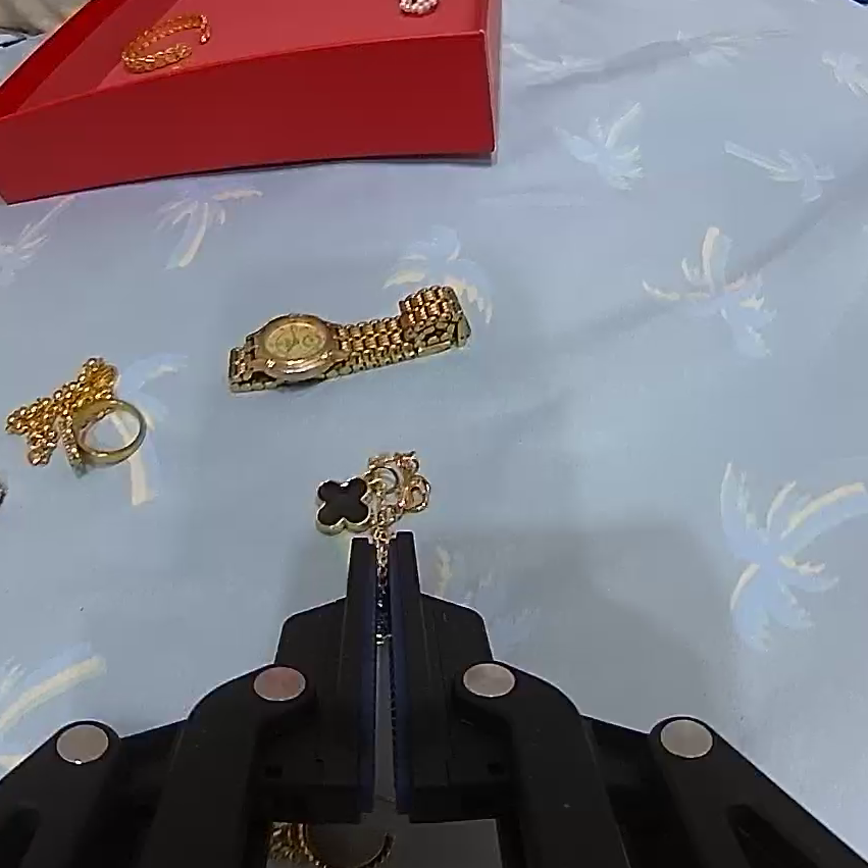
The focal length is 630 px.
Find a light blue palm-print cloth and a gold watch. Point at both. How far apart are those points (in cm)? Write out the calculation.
Light blue palm-print cloth: pixel (807, 438), depth ≈ 13.3 cm
Gold watch: pixel (291, 350), depth ≈ 16.4 cm
Gap in the image plane ≈ 13.3 cm
Depth gap = 16.4 - 13.3 = 3.1 cm
Distance = √(gap in the image plane² + depth gap²) = √(13.3² + 3.1²) = 13.7 cm
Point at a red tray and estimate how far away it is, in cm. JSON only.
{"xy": [314, 64], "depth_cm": 19.0}
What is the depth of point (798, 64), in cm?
23.5
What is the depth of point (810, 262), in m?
0.168
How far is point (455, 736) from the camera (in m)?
0.072
